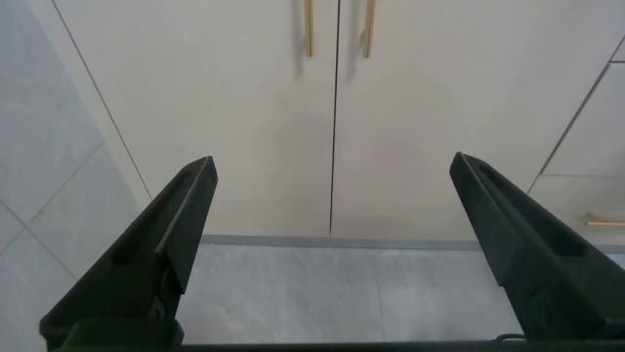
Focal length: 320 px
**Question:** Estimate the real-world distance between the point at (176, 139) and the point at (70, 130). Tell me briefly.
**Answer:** Measured in 3D, the distance from the point at (176, 139) to the point at (70, 130) is 16.7 cm.

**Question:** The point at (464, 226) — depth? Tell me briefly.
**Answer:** Looking through the camera, the point at (464, 226) is about 73.3 cm away.

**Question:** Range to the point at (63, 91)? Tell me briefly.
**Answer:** Looking through the camera, the point at (63, 91) is about 50.7 cm away.

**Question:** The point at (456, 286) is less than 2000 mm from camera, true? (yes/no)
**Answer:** yes

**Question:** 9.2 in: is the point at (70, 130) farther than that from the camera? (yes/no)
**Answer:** yes

